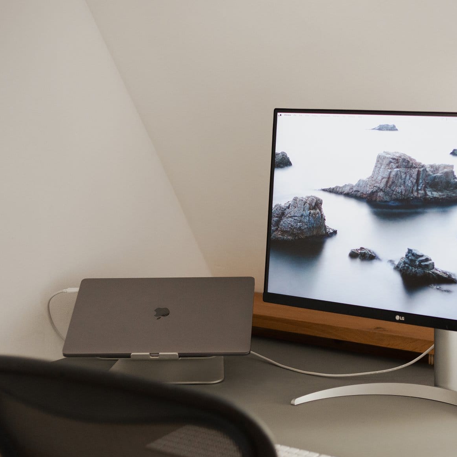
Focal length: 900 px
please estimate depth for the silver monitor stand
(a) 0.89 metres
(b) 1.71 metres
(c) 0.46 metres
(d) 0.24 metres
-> b
